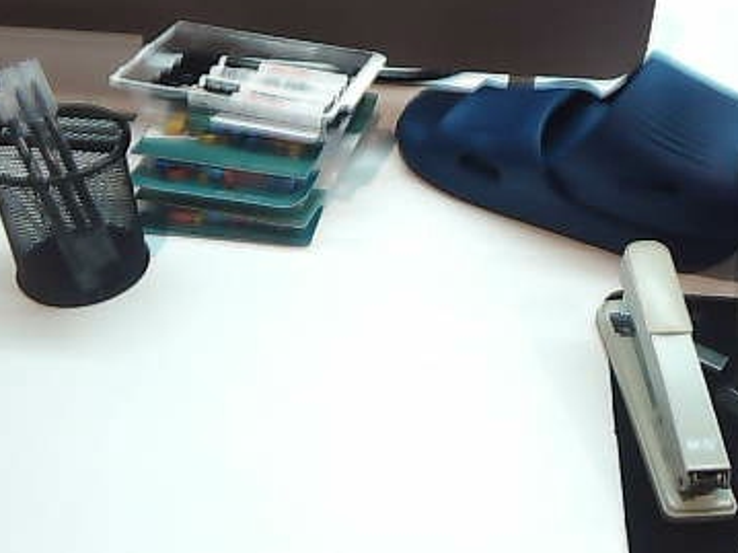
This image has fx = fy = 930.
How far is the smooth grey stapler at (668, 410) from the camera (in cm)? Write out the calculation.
Actual span: about 15.1 cm
Edge pixels: (624, 256), (699, 519)
Span in the image = sqrt((699 - 624)^2 + (519 - 256)^2) = 273 px
Depth = focal length * actual span / span in the image = 930 * 15.1 / 273 = 51.4 cm
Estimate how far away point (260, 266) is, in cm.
63.5
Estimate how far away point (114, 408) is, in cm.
53.0
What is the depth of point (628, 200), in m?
0.620
